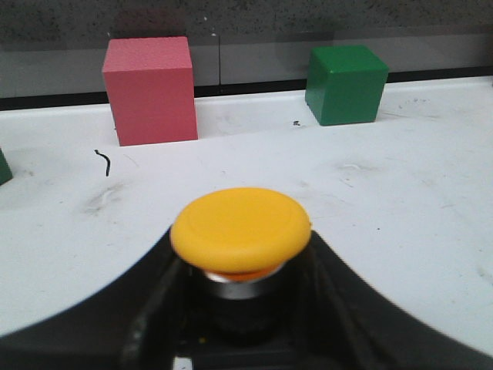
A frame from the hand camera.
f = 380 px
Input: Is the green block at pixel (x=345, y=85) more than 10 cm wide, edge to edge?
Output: no
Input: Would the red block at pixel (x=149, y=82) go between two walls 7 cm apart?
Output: yes
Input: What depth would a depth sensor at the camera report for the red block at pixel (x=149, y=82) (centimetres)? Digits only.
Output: 26.0
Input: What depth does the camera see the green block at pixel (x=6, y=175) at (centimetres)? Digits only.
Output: 25.1
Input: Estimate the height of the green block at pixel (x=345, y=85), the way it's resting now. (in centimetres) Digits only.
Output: 4.9
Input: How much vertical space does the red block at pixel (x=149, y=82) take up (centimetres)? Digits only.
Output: 6.1
